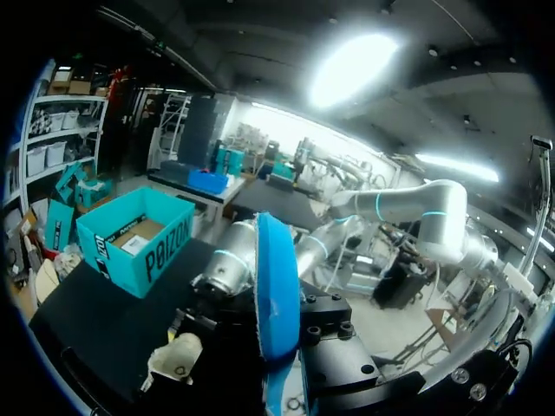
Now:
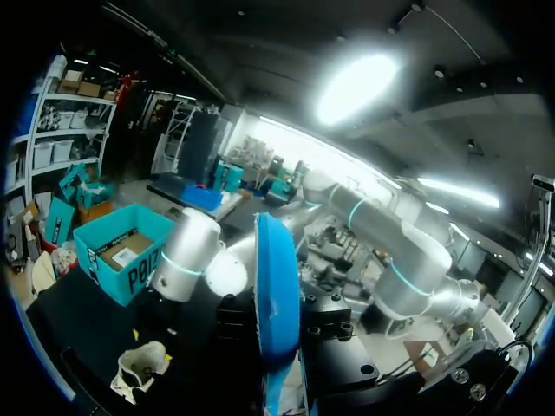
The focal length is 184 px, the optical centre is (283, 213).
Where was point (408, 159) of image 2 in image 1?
[404, 136]
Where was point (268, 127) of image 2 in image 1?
[261, 113]
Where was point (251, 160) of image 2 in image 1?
[247, 147]
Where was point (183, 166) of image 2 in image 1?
[183, 153]
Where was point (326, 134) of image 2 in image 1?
[320, 116]
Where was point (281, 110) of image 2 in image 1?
[273, 95]
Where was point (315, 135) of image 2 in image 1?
[309, 118]
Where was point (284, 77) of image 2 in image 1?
[275, 62]
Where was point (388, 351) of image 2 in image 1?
[405, 324]
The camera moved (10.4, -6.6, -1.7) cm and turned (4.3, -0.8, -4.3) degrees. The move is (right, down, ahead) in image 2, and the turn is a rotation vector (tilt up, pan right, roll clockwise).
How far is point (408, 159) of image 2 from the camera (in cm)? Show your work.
Match in image 1: (404, 136)
Lens distortion: too large to triangulate
Depth ≈ 434.5 cm
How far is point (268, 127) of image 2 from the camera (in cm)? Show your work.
Match in image 1: (261, 113)
Lens distortion: too large to triangulate
Depth ≈ 535.7 cm
